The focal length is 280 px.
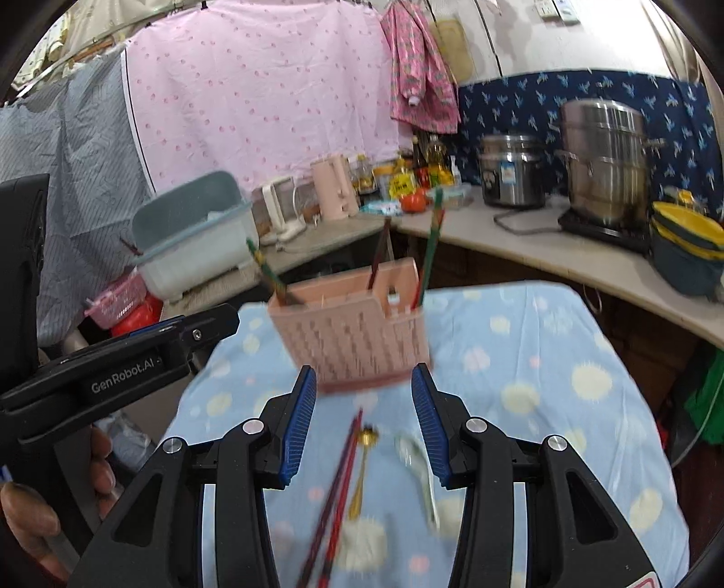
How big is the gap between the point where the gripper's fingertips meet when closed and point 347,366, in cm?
23.4

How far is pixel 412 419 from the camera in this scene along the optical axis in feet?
1.035

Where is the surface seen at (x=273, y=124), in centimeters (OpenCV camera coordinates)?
(-34.6, -68.8, 87.3)

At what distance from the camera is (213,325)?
0.134 meters

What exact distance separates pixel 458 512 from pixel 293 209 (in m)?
0.970

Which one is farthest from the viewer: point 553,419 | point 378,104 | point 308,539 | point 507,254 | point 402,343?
point 378,104

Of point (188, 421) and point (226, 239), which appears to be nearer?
point (188, 421)

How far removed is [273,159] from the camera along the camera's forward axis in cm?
93.7

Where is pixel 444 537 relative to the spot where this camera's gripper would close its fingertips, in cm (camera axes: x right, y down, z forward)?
(7.3, 17.7, 5.5)

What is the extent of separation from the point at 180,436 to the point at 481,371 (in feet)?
1.539

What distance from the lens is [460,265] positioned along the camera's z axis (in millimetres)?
892

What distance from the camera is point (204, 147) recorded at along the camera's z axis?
765 millimetres

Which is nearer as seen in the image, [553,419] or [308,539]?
[308,539]

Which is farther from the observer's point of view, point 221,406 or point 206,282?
point 206,282

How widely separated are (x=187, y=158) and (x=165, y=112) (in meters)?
0.216

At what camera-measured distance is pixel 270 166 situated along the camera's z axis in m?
0.943

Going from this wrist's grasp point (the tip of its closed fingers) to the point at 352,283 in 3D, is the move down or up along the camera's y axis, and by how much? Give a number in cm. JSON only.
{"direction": "up", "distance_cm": 6.3}

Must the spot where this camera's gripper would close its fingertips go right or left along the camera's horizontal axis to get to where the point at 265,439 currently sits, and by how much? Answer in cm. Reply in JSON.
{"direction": "left", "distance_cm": 3.0}

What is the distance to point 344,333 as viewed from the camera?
0.328m

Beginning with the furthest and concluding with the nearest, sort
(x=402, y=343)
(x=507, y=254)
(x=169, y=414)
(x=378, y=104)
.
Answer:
(x=378, y=104), (x=169, y=414), (x=507, y=254), (x=402, y=343)

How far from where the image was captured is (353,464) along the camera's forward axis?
0.917 feet

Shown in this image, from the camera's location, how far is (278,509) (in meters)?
0.238

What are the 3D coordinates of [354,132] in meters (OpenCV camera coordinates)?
(-0.045, -0.766, 1.085)

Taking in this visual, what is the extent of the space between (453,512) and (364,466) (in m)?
0.112

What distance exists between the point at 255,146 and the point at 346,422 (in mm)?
991

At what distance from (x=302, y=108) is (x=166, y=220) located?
674 millimetres

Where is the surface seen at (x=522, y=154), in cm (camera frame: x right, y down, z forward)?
(51.1, -48.3, 70.4)
